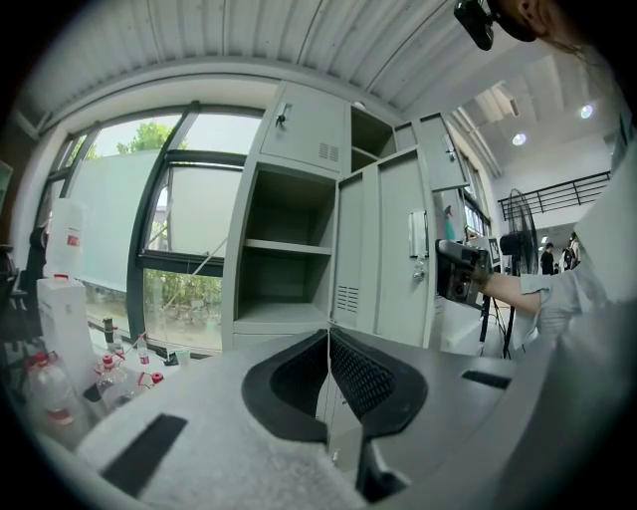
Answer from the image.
grey locker bank position in the image = 304,133
viewer distance to the spot at pixel 387,134 = 632 mm
the spot at pixel 331,383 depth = 373 mm
shelf (x, y) = 289,245
